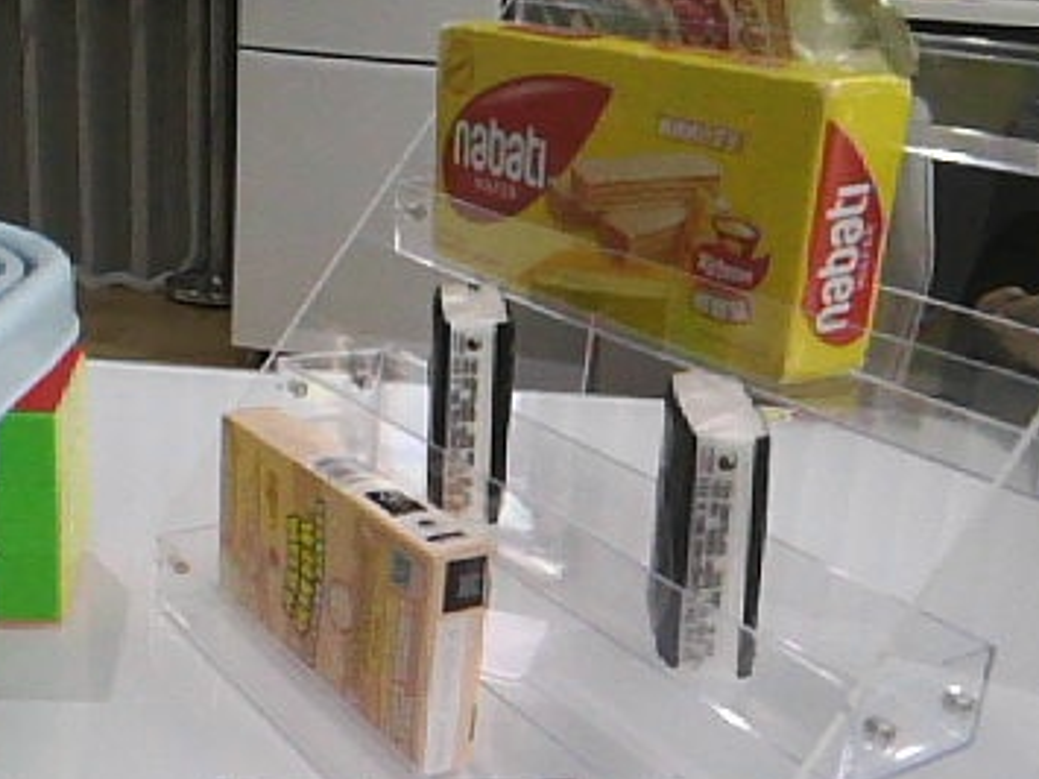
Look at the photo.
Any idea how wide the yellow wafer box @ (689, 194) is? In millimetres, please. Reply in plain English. Around 92 millimeters across.
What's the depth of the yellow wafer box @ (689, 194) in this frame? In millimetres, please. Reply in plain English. Approximately 461 millimeters.
